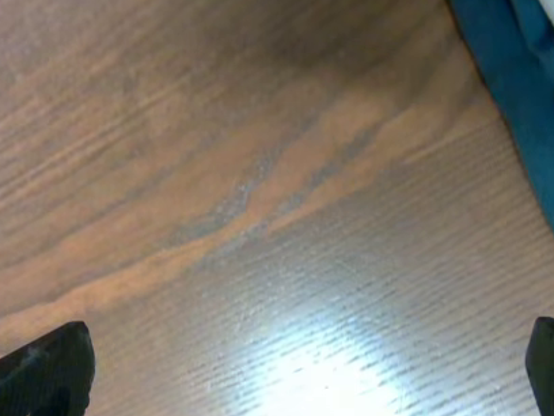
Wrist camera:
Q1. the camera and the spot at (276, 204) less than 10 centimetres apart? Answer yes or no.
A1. no

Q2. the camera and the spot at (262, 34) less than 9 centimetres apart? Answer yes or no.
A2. no

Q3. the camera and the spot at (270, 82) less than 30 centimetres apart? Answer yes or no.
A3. yes

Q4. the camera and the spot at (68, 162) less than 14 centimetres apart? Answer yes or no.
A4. no

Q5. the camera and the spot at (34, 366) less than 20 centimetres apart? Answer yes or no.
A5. yes

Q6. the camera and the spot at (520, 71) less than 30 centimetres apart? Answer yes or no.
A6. yes

